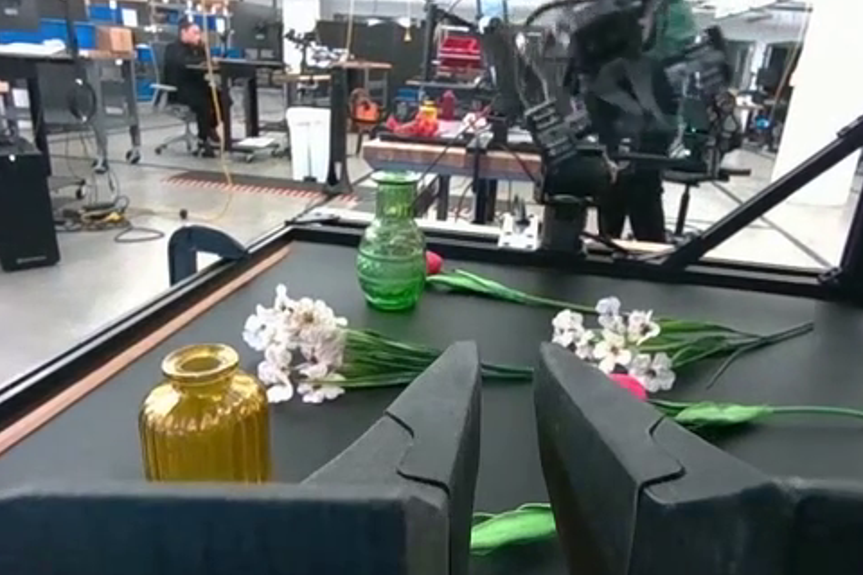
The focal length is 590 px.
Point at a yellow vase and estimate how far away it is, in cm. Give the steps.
Position in the image: (205, 435)
Opposite edges: (141, 413), (266, 413)
Size in the image = 266 - 141 = 125 px
Real size ≈ 6.0 cm
Distance = focal length * real size / size in the image = 590 * 6.0 / 125 = 28.3 cm
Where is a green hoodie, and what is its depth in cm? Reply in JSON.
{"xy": [676, 29], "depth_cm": 51.0}
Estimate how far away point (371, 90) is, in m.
4.78
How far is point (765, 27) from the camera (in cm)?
437.1
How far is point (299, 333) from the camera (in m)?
0.45
